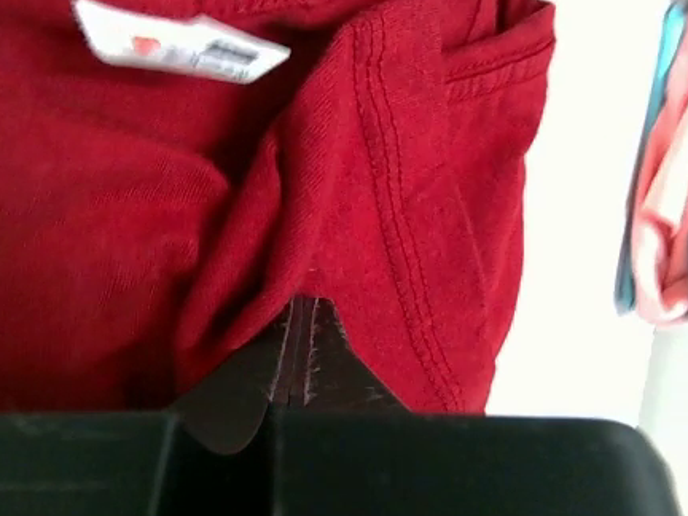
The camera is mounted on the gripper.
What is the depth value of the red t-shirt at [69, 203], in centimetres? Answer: Roughly 10.6cm from the viewpoint.
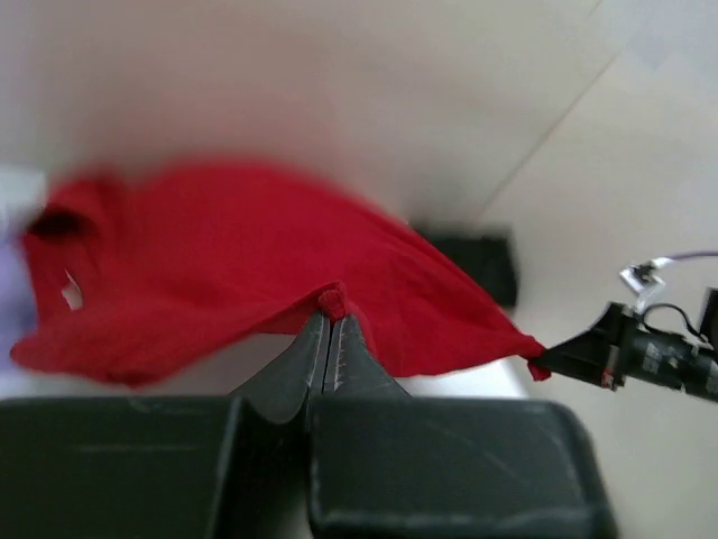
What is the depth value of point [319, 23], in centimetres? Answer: Roughly 57.4cm from the viewpoint.
